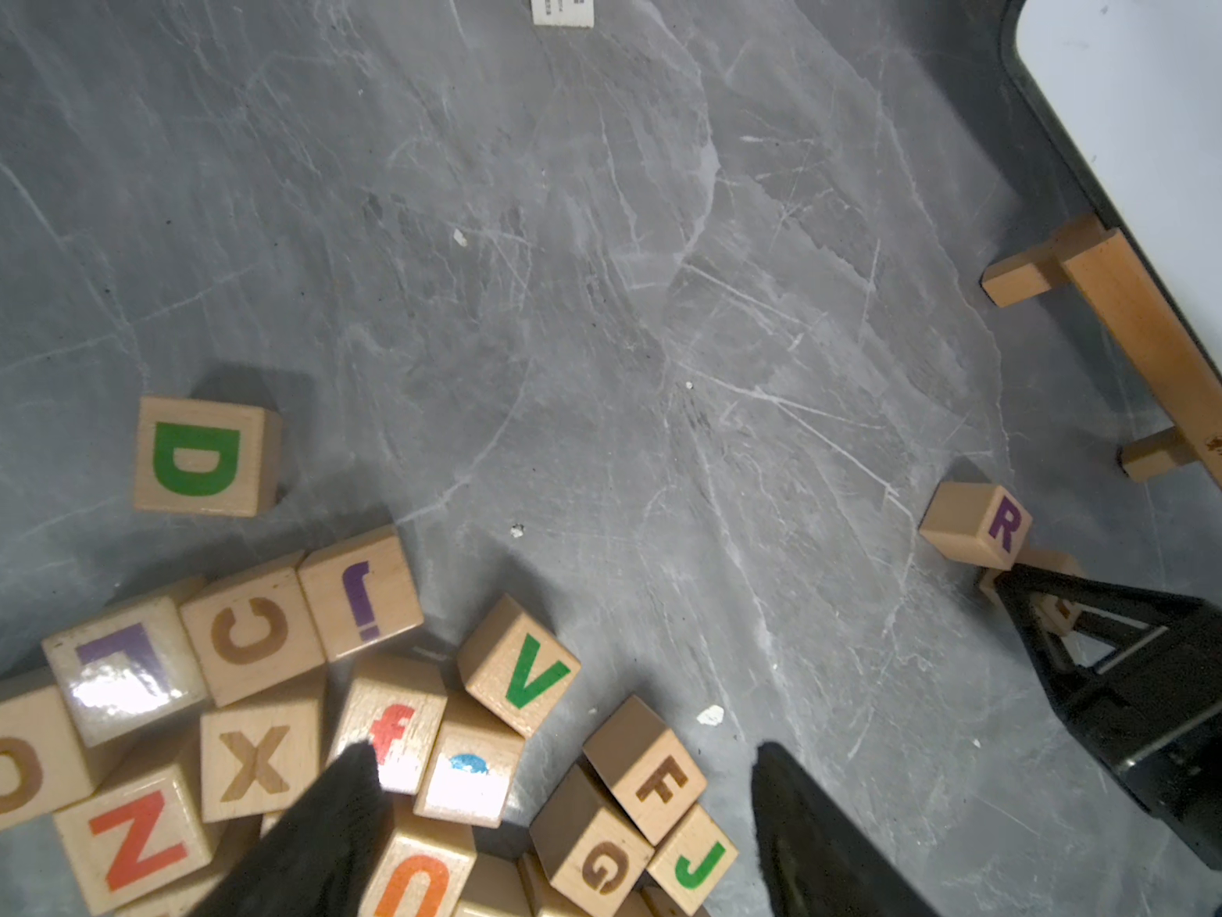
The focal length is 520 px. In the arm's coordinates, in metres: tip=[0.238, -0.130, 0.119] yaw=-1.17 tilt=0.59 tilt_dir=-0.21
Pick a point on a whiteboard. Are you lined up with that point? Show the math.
Whiteboard: at (1195, 95)
Where the gripper would land: (482, 635)
Offset right in the image ≈ 0.267 m
Offset up in the image ≈ 0.188 m
Image right, in the arm's axes = (cos(yaw), sin(yaw)) = (cos(-1.17), sin(-1.17)) = (0.390, -0.921)
Image up, in the arm's axes = (-sin(yaw), cos(yaw)) = (0.921, 0.390)
Move = offset right × image right + offset up × image up = 0.267 × (0.390, -0.921) + 0.188 × (0.921, 0.390) = (0.277, -0.173) m
Target = tip + move = (0.238, -0.130) + (0.277, -0.173) = (0.515, -0.303) m
Distance to move = √(0.277² + (-0.173)²) = 0.327 m
Lined up (within 0.02 m)? 0.327 ≥ 0.02, so no
